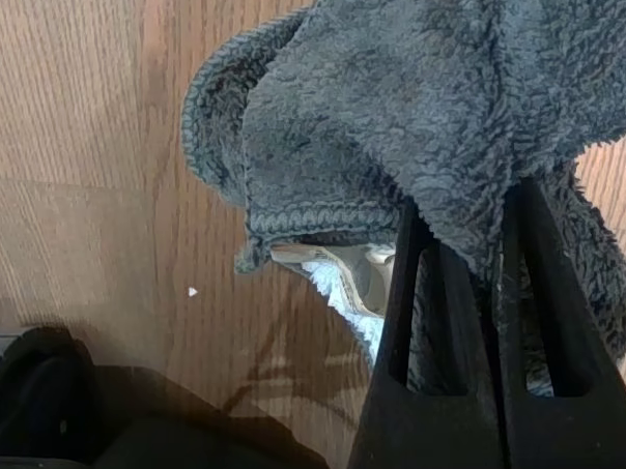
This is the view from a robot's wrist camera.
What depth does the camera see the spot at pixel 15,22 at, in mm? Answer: 476 millimeters
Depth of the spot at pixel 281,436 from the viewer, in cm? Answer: 60.4 centimeters
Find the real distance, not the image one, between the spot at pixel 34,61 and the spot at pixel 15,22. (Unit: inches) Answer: 1.1 inches
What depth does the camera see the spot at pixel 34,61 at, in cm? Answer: 48.6 centimeters
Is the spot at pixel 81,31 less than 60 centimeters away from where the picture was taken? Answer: yes
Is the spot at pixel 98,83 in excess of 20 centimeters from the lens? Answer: yes
